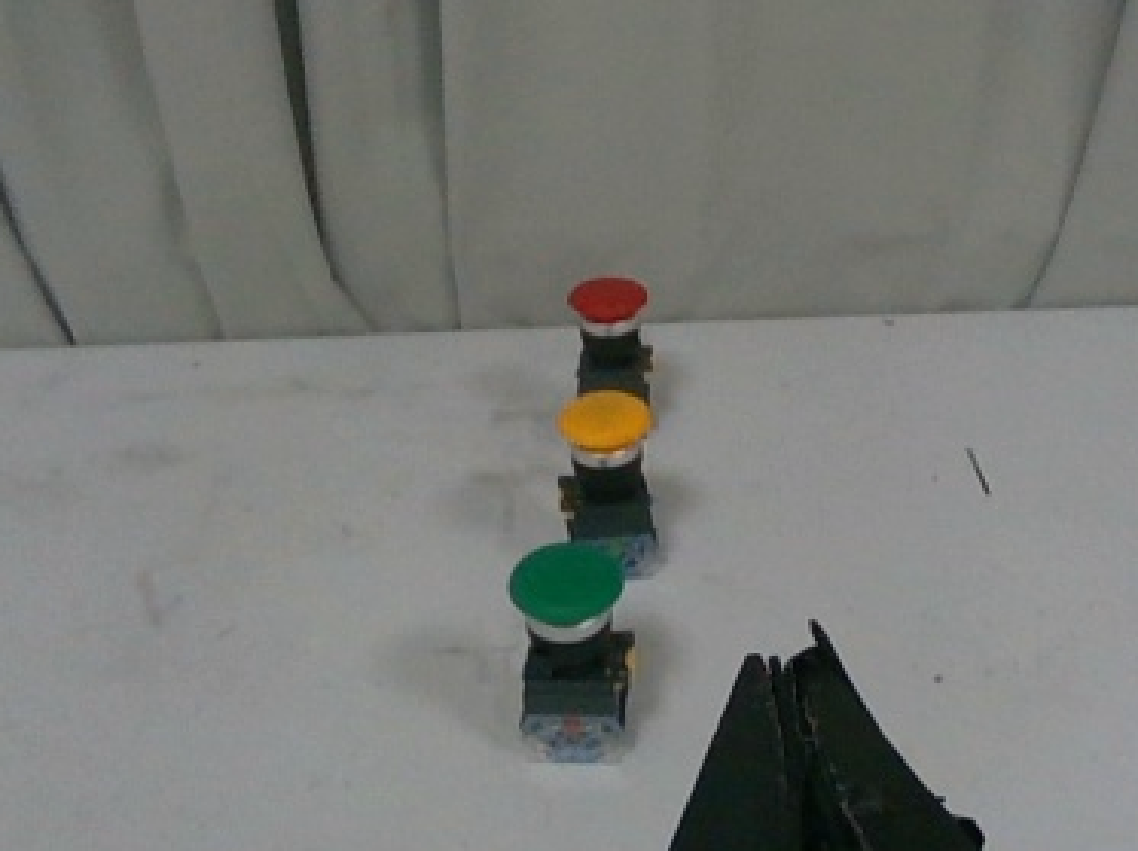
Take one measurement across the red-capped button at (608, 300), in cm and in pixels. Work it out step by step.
Physical size ≈ 3.6 cm
Edges: (569, 300), (645, 300)
Size in pixels = 645 - 569 = 76 px
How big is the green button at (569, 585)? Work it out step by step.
Physical size ≈ 3.7 cm
Edges: (511, 585), (623, 585)
Size in pixels = 623 - 511 = 112 px
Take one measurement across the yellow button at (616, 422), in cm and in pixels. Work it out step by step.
Physical size ≈ 3.6 cm
Edges: (559, 422), (651, 422)
Size in pixels = 651 - 559 = 92 px
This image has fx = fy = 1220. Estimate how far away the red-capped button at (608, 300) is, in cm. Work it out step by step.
Distance from the camera = focal length × physical size / size in pixels = 1220 × 3.6 / 76 = 57.8 cm
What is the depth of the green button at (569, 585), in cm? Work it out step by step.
Distance from the camera = focal length × physical size / size in pixels = 1220 × 3.7 / 112 = 40.3 cm
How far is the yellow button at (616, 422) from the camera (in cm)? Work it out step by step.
Distance from the camera = focal length × physical size / size in pixels = 1220 × 3.6 / 92 = 47.7 cm
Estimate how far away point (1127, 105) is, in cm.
62.8
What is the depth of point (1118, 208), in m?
0.67
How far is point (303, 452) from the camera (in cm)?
60.7
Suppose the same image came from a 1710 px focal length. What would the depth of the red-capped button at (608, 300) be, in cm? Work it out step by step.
Distance from the camera = focal length × physical size / size in pixels = 1710 × 3.6 / 76 = 81.0 cm
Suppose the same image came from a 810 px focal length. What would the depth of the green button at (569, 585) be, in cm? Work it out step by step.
Distance from the camera = focal length × physical size / size in pixels = 810 × 3.7 / 112 = 26.8 cm
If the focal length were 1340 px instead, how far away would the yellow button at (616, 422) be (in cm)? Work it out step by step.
Distance from the camera = focal length × physical size / size in pixels = 1340 × 3.6 / 92 = 52.4 cm
